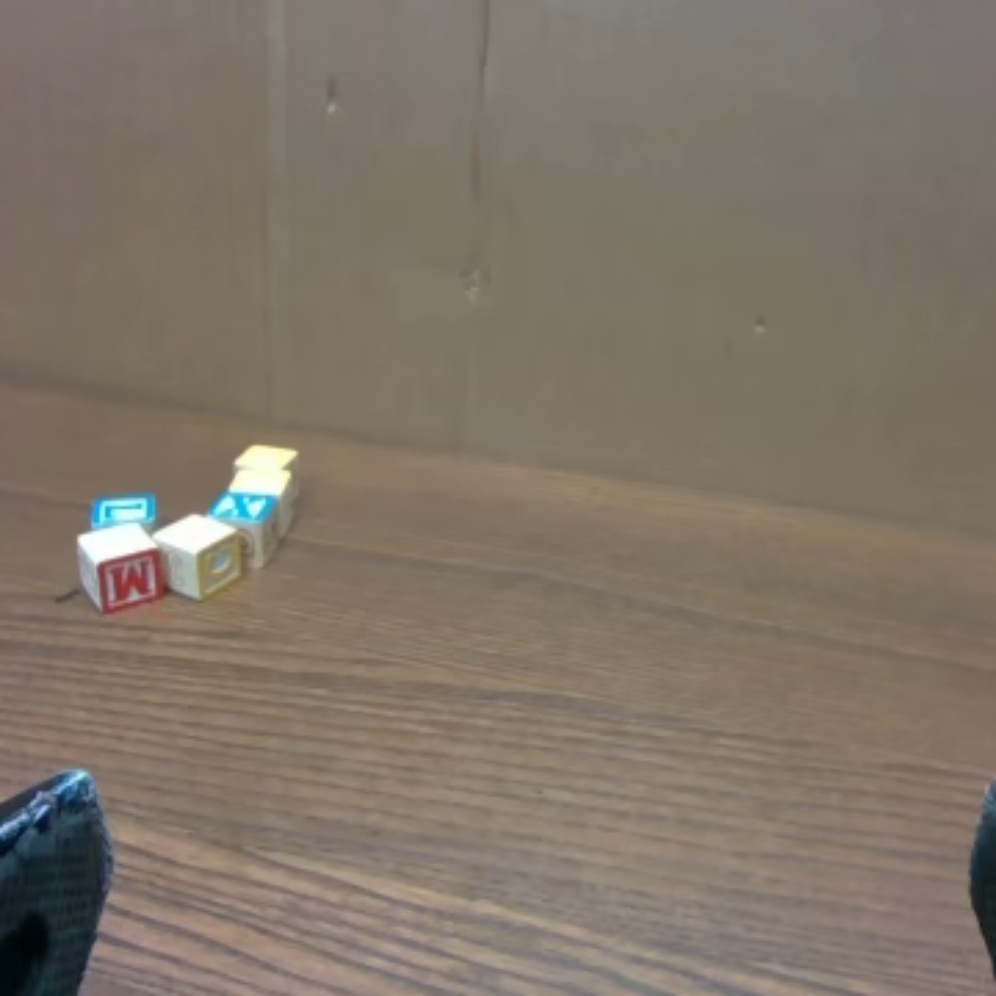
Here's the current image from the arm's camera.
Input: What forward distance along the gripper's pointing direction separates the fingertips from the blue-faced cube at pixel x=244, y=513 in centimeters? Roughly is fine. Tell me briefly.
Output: 36 centimeters from the fingertips.
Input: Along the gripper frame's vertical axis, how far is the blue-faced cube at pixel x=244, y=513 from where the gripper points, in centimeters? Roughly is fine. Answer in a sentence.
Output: It's 14 centimeters down in the gripper's frame.
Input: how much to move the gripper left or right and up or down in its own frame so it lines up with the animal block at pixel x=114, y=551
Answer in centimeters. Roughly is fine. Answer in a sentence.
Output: It's 20 centimeters left and 13 centimeters down.
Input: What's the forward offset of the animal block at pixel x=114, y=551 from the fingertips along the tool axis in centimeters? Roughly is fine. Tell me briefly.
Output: 31 centimeters from the fingertips.
